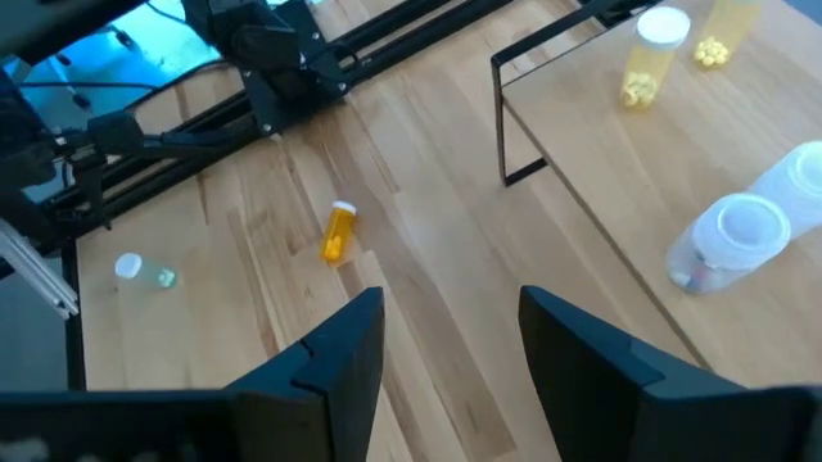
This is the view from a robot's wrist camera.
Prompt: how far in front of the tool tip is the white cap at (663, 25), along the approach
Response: 16.1 centimeters

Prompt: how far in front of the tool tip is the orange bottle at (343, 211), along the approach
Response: 33.5 centimeters

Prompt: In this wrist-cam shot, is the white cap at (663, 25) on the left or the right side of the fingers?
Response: right

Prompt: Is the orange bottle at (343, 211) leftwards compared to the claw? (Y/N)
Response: Y

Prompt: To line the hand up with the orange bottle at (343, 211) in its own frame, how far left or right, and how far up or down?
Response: 9.2 centimeters to the left, then 8.2 centimeters down

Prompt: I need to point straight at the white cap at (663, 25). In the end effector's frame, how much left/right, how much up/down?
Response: 12.6 centimeters to the right, then 8.3 centimeters up

